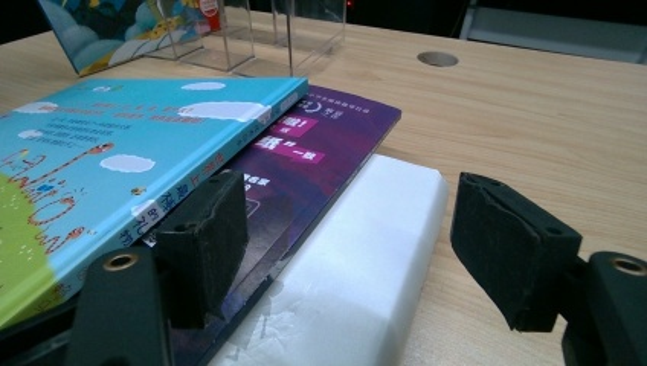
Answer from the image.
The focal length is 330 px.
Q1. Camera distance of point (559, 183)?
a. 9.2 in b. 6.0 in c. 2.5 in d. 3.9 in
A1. a

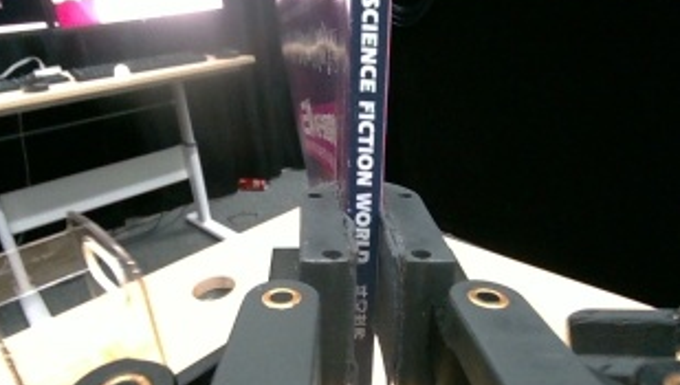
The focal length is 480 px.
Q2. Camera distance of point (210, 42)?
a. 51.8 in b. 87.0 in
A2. b

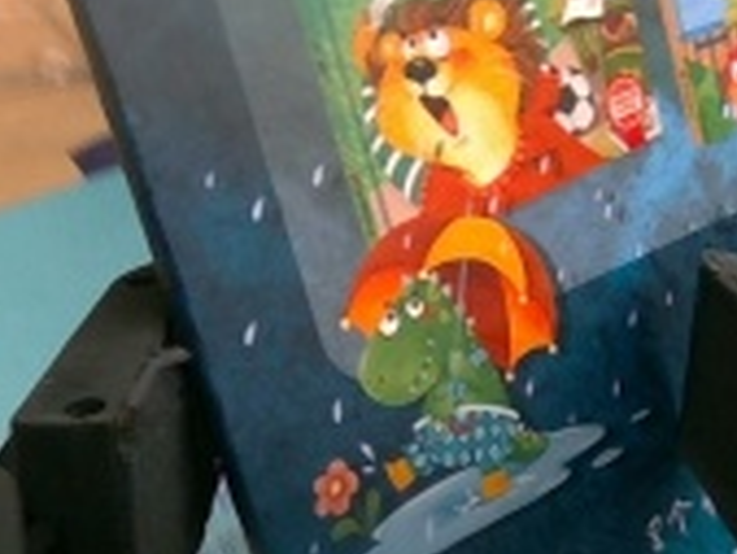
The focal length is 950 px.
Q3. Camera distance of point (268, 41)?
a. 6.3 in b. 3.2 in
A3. b

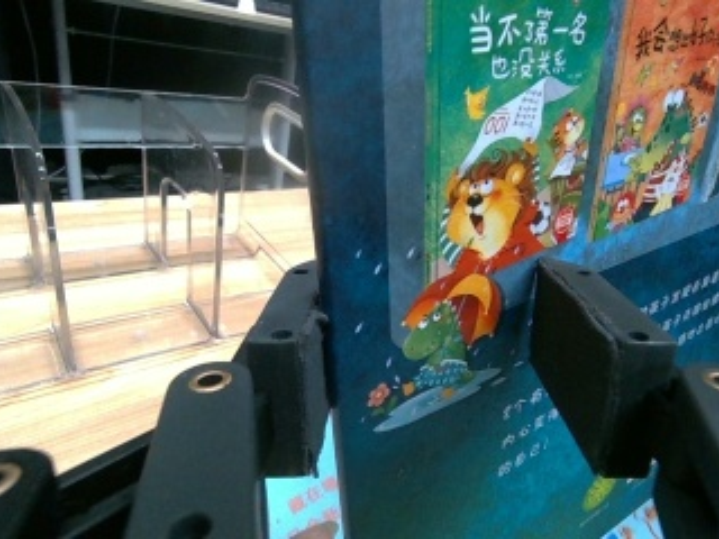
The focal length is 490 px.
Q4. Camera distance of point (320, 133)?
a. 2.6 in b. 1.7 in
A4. a

